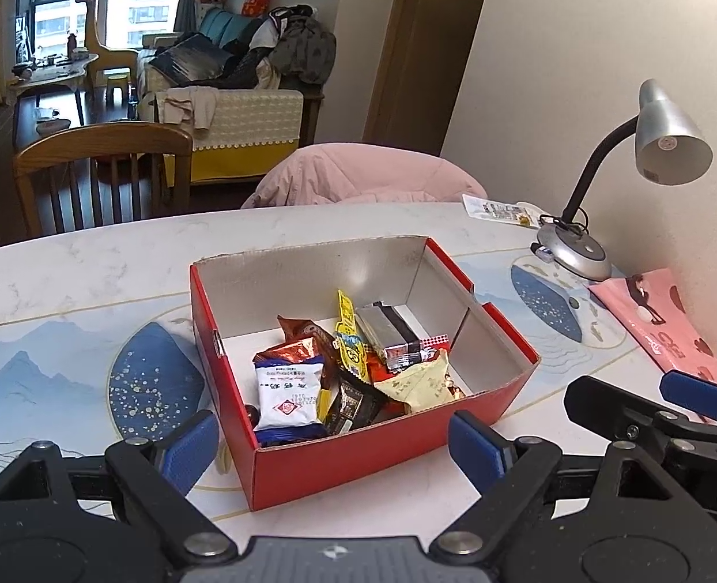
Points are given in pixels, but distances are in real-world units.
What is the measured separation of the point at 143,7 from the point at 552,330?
485.0 centimetres

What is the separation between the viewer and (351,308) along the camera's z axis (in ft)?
1.65

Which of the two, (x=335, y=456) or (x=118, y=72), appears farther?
(x=118, y=72)

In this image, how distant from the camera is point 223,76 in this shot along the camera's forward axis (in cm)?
203.1

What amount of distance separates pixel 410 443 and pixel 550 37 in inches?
42.52

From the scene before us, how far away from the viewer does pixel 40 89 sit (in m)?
2.37

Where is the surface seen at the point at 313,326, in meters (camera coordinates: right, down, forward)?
(-0.045, 0.035, 0.432)

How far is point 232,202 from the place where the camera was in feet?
6.89

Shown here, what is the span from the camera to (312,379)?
0.38m

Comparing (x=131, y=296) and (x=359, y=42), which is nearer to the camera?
(x=131, y=296)

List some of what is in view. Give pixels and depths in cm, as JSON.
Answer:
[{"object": "red cardboard box", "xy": [362, 448], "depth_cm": 31.4}, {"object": "grey desk lamp", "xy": [671, 134], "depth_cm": 48.0}, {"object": "pink bag", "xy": [656, 322], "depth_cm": 68.6}, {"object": "white packet", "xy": [290, 394], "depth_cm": 36.6}, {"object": "silver-and-black wrapper", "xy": [394, 336], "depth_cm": 45.8}, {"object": "marble-patterned table", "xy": [51, 270], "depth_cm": 48.3}]

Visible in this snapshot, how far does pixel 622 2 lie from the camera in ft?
2.28

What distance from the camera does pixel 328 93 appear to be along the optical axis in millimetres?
2090

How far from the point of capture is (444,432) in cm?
37.6

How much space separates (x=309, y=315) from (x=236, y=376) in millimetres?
120

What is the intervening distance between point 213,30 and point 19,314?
3.64 meters

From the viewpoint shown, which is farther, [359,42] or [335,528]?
[359,42]

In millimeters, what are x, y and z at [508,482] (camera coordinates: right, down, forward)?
(31, 38, 77)
